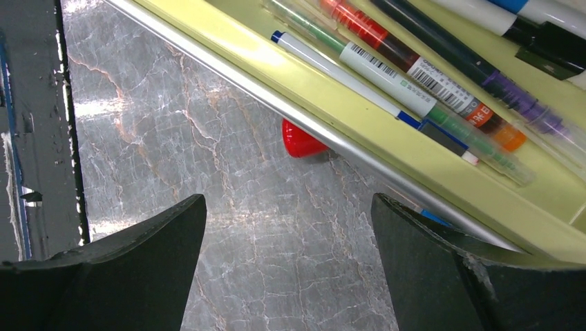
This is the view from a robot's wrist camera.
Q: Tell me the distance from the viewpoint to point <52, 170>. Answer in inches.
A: about 10.8 inches
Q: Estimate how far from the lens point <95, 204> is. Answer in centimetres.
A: about 27.0 centimetres
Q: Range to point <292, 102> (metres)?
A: about 0.105 metres
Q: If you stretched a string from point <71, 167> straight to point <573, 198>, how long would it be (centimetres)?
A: about 36.1 centimetres
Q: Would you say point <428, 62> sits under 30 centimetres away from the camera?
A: yes
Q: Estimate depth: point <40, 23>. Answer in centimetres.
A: about 26.7 centimetres
